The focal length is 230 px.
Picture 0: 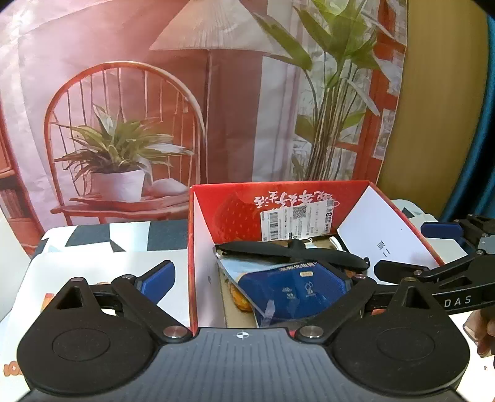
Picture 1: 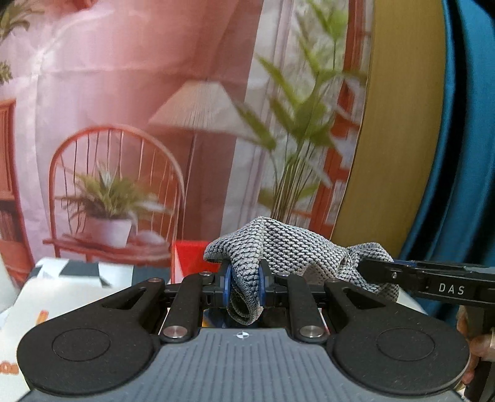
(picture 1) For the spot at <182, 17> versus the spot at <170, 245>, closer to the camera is the spot at <182, 17>.
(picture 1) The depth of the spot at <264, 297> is 0.095 metres.
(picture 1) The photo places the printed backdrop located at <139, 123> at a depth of 0.467 metres.
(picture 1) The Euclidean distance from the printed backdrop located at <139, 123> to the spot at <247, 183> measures 0.312 metres.
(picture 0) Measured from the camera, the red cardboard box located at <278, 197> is 0.332 metres away.
